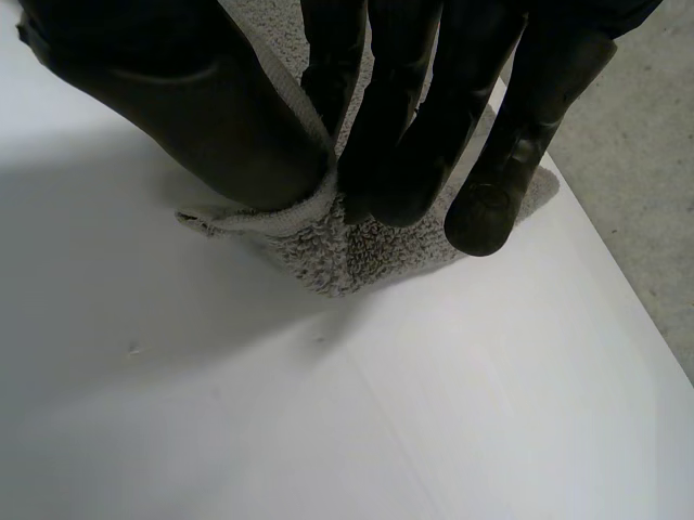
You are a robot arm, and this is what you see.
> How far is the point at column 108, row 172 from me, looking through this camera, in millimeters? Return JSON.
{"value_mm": 125}
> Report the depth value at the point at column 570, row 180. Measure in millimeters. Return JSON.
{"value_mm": 585}
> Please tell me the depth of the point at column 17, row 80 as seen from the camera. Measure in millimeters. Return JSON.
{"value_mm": 119}
